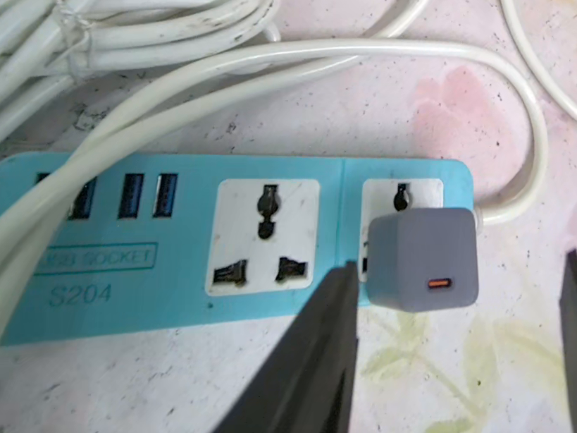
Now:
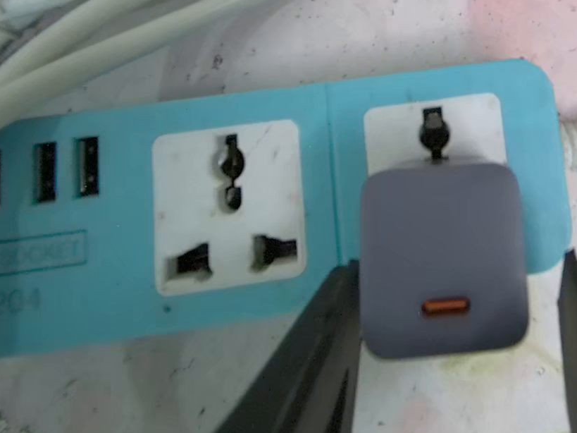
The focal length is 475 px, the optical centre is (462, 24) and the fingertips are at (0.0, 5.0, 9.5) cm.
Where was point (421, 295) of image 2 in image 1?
[428, 276]
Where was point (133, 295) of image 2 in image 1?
[186, 294]
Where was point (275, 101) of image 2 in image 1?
[307, 165]
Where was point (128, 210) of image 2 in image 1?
[192, 230]
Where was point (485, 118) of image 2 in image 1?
[433, 194]
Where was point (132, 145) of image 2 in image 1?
[203, 183]
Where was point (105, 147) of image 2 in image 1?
[182, 182]
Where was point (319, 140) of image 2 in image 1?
[332, 196]
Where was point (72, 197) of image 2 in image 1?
[150, 216]
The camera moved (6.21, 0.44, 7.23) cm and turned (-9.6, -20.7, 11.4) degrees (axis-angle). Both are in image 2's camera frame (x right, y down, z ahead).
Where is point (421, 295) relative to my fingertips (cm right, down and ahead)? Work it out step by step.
Same point in image 1: (428, 276)
Lens distortion: small
With the camera's turn undone = (428, 276) rotated by (9.6, 20.7, -11.4) degrees = (642, 177)
Shift in x = 642 − 421 = 221 px
Pixels from centre = 642 − 462 = 180 px
Depth = (focal length × move right − pixels from centre × move ahead) / shift = (475 × 6.21 − 180 × 7.23) / 221 = (2949.75 − 1301.4) / 221 = 1648.35 / 221 = 7.5 cm
Right of the camera ≈ -0.6 cm
Down from the camera ≈ 4.0 cm
From the fingertips = (right, down, depth) − fingertips = (-0.6, 4.0, 7.5) − (0.0, 5.0, 9.5) = (-0.6, -1.0, -2.0) cm
Between the fingers? no
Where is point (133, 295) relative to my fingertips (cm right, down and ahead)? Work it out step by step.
Same point in image 1: (186, 294)
Lens distortion: small
With the camera's turn undone = (186, 294) rotated by (9.6, 20.7, -11.4) degrees = (433, 200)
Shift in x = 433 − 133 = 300 px
Pixels from centre = 433 − 462 = -29 px
Depth = (focal length × move right − pixels from centre × move ahead) / shift = (475 × 6.21 − (-29) × 7.23) / 300 = (2949.75 − (-209.67)) / 300 = 3159.42 / 300 = 10.5 cm
Right of the camera ≈ -7.3 cm
Down from the camera ≈ 5.6 cm
From the fingertips = (right, down, depth) − fingertips = (-7.3, 5.6, 10.5) − (0.0, 5.0, 9.5) = (-7.3, 0.6, 1.0) cm
Between the fingers? no
